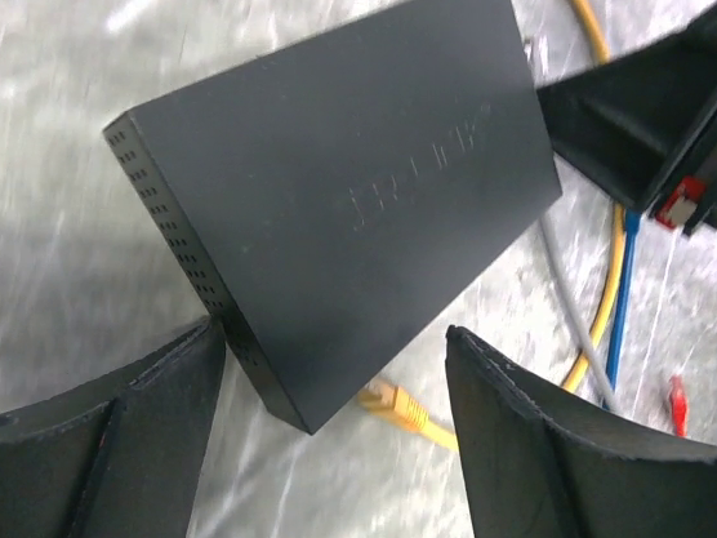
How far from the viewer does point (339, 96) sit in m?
0.146

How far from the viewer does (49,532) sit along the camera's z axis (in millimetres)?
65

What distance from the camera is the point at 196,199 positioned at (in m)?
0.121

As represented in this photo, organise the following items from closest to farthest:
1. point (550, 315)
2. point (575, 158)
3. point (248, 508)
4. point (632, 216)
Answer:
point (248, 508) → point (575, 158) → point (550, 315) → point (632, 216)

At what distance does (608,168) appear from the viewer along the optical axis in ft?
0.681

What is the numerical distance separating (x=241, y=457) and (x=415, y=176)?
0.350 feet

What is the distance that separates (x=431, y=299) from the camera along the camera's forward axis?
0.572ft

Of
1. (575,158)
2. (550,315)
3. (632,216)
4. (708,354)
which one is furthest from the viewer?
(708,354)

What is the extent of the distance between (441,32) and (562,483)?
15.2cm

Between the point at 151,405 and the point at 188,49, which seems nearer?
the point at 151,405

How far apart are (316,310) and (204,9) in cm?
9.4

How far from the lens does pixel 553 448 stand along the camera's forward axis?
7.1 centimetres

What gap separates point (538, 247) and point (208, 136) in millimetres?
192

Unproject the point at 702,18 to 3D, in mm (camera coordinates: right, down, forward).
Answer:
(115, -84, 168)

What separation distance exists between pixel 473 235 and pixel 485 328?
66mm

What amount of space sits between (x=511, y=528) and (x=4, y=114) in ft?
0.466

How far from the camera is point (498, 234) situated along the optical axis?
197mm

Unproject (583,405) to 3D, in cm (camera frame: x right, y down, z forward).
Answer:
(4.0, 2.4, 8.9)

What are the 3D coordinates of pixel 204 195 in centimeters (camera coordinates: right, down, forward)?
(-3.7, -1.8, 12.2)

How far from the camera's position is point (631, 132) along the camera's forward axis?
0.195 m

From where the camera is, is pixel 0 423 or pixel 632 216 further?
pixel 632 216

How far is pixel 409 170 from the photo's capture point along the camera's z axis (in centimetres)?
16.4

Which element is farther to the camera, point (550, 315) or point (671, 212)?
point (550, 315)
